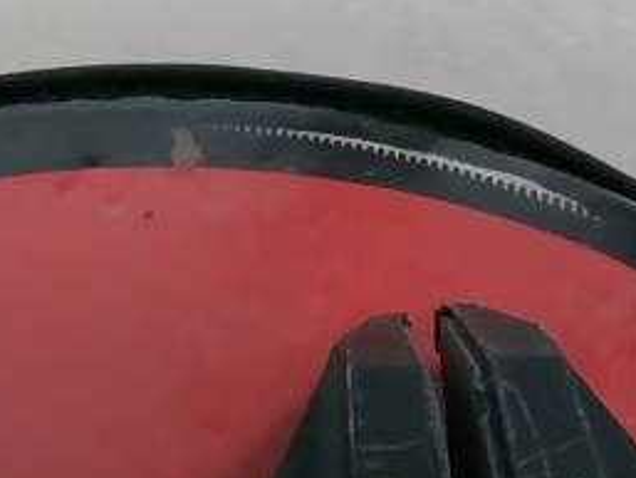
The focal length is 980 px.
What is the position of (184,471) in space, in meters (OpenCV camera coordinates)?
(-0.013, 0.024, 0.099)

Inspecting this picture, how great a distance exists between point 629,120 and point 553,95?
0.01 meters

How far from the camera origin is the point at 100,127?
0.422 ft

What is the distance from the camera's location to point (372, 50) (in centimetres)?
16.1

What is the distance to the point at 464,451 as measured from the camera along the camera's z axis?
7.7cm

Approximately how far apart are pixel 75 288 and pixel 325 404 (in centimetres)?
4.2

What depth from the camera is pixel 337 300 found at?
11.0cm

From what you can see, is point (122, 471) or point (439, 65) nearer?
point (122, 471)

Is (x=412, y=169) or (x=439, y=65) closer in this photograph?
(x=412, y=169)

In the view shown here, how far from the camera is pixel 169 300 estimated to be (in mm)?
111

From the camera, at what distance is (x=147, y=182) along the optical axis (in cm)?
12.2

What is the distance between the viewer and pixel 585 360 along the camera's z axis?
0.10m

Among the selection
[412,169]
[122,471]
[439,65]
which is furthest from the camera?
[439,65]

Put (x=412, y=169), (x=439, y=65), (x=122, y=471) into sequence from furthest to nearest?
1. (x=439, y=65)
2. (x=412, y=169)
3. (x=122, y=471)

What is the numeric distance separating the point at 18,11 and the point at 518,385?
0.13 m

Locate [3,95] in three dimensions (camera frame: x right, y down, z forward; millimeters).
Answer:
(-44, -20, 136)

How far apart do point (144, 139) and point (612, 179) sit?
0.208 feet

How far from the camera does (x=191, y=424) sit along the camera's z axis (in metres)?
0.10

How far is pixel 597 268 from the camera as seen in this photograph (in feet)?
0.37

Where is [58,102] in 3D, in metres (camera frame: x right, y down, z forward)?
(-0.035, -0.019, 0.133)

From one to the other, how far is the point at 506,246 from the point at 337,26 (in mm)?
65

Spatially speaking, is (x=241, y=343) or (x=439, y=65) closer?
(x=241, y=343)
